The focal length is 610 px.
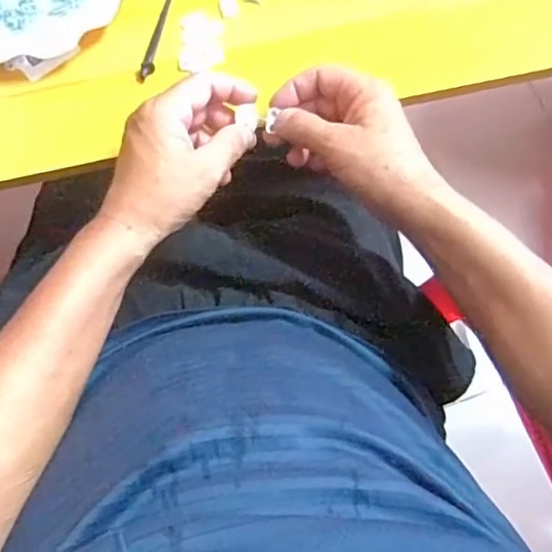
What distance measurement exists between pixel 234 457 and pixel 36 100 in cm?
33.6

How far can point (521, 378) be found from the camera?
1.295 feet

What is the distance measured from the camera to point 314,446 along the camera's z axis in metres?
0.30

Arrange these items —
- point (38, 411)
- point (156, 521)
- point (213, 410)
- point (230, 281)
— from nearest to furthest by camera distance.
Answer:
point (156, 521), point (213, 410), point (38, 411), point (230, 281)

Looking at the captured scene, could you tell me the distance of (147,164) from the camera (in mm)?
386

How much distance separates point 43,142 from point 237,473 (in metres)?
0.31

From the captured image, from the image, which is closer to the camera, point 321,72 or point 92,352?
point 92,352

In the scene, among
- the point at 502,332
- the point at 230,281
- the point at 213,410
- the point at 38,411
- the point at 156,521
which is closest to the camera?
the point at 156,521

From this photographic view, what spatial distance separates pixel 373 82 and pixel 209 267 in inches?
7.15

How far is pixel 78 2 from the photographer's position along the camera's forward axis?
492 millimetres

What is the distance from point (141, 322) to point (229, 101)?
173 mm

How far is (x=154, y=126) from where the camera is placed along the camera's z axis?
0.39 metres

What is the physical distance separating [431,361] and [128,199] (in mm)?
272

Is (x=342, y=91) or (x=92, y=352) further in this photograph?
(x=342, y=91)

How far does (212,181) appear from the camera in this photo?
40.5cm

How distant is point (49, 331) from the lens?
14.11 inches

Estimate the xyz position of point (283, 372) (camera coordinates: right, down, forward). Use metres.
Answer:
(0.004, 0.056, 0.353)

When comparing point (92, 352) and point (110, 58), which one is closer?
point (92, 352)

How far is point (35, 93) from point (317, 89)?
22.4 cm

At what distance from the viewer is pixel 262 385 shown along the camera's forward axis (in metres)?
0.34

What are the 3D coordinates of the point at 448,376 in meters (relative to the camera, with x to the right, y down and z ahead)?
(0.139, 0.082, 0.502)

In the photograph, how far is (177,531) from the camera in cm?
25.9

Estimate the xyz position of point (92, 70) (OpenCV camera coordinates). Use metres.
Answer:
(-0.148, -0.166, 0.484)
